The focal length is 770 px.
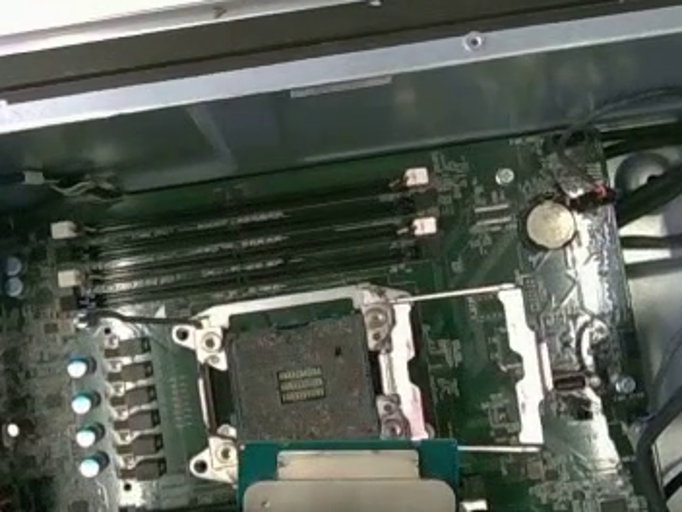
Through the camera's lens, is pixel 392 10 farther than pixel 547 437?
No

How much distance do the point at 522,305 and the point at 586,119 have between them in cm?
8.0

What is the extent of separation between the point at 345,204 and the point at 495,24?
0.151m

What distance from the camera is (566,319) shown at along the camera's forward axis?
0.330 m

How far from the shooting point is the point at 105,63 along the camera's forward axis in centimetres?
18.1

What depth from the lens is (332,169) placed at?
1.078 feet

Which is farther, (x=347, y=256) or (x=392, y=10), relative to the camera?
(x=347, y=256)

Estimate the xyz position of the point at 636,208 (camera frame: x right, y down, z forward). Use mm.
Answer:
(129, -21, 343)

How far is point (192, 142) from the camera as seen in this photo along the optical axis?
0.886ft

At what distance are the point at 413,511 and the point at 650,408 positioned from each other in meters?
0.212

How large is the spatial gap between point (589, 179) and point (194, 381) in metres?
0.188

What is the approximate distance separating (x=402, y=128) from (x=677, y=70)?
0.319 ft

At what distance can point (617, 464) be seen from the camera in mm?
327

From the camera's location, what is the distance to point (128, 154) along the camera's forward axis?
0.278m

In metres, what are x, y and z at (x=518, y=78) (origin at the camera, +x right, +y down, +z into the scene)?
(0.056, -0.056, 0.244)

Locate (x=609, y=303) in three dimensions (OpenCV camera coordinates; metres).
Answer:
(0.113, 0.020, 0.331)

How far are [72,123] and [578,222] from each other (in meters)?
0.225

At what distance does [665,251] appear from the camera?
1.145 ft

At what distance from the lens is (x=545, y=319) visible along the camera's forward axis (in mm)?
330

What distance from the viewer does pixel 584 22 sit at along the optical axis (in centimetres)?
18.5
